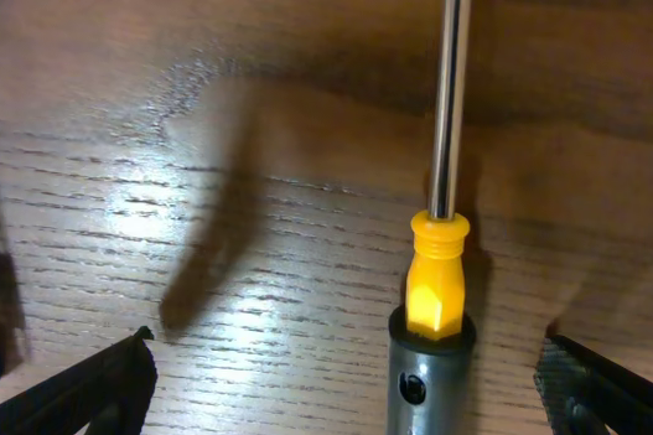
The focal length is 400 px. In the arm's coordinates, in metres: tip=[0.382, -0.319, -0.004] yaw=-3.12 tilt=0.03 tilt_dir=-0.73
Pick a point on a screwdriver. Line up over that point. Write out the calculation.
Screwdriver: at (435, 285)
Where the gripper would land: (341, 352)
Gap right in the image ≈ 0.018 m
Gap up in the image ≈ 0.028 m
Image right, in the arm's axes = (cos(yaw), sin(yaw)) = (cos(-3.12), sin(-3.12)) = (-1.000, -0.022)
Image up, in the arm's axes = (-sin(yaw), cos(yaw)) = (0.022, -1.000)
Move = gap right × image right + gap up × image up = 0.018 × (-1.000, -0.022) + 0.028 × (0.022, -1.000) = (-0.017, -0.028) m
Target = tip + move = (0.382, -0.319) + (-0.017, -0.028) = (0.365, -0.347) m
Length of the move = √((-0.017)² + (-0.028)²) = 0.033 m
Lined up before the move (within 0.02 m)? 0.033 ≥ 0.02, so no
